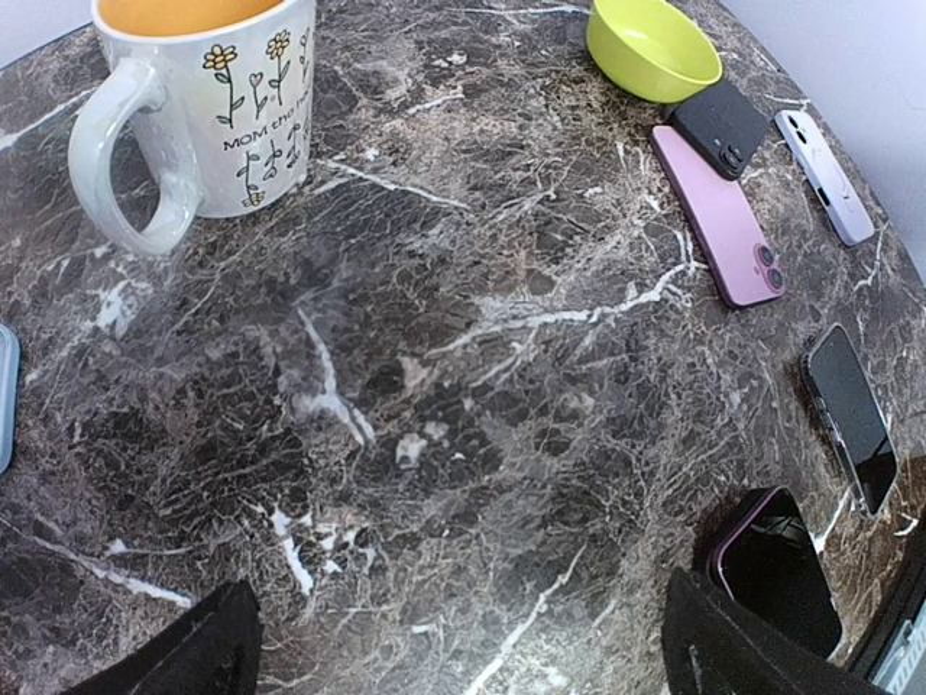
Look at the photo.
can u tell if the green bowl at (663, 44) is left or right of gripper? right
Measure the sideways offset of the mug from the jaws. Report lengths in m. left by 0.086 m
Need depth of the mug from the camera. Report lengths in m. 0.140 m
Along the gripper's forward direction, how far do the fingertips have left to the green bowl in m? 0.348 m
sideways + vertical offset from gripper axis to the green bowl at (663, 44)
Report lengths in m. right by 0.173 m, up by 0.184 m
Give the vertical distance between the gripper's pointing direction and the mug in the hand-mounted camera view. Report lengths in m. up by 0.112 m
